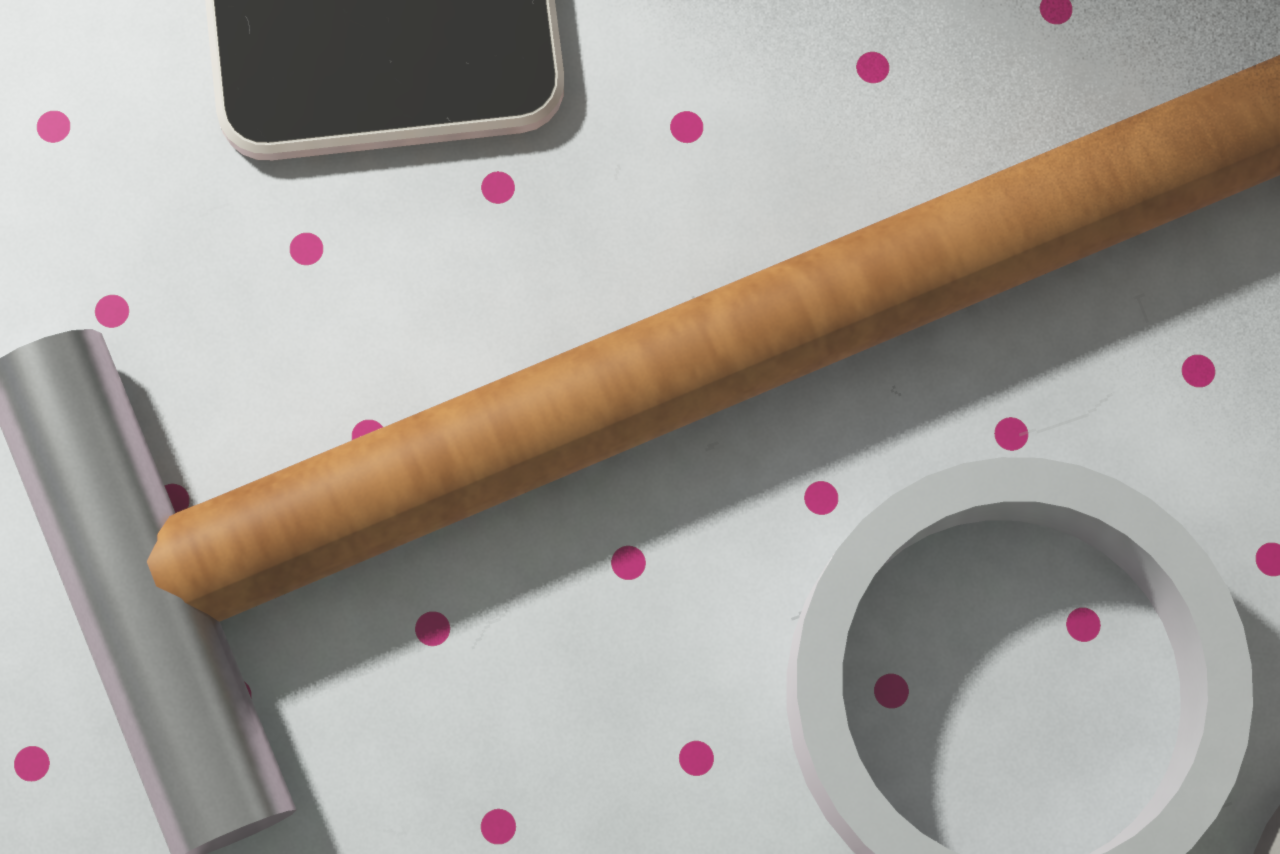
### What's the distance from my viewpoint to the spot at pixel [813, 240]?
About 60 cm

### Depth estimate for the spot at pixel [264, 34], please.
About 59 cm

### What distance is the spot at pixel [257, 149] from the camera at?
About 59 cm

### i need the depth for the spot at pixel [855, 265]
About 57 cm

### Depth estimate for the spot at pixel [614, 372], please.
About 56 cm

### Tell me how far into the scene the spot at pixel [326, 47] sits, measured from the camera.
About 59 cm

